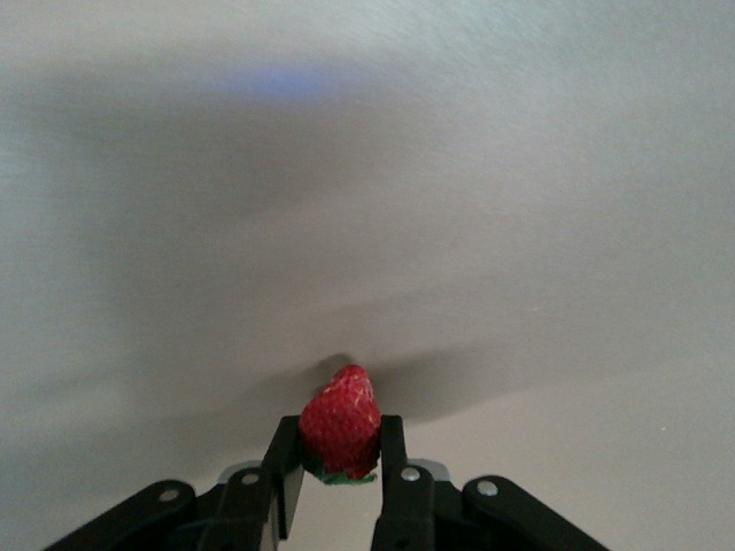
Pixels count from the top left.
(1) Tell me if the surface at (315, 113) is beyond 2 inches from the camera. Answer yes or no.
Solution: Yes.
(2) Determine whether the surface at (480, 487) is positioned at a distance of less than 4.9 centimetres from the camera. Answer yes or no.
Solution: No.
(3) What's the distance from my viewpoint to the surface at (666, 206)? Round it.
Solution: 15 centimetres.
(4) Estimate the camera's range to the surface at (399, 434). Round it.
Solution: 14 centimetres.
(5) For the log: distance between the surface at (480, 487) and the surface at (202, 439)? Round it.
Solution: 12 centimetres.
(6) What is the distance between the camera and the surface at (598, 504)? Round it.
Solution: 21 centimetres.
